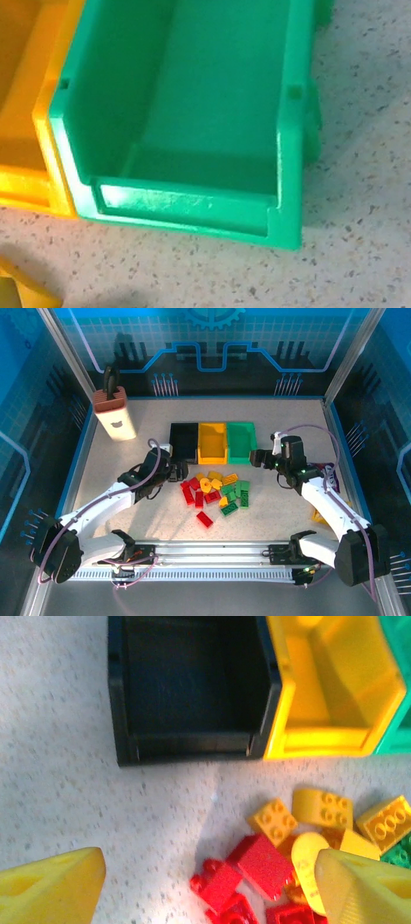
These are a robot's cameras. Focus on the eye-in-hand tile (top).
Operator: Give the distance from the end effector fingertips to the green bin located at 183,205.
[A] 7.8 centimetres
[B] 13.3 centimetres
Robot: [B]
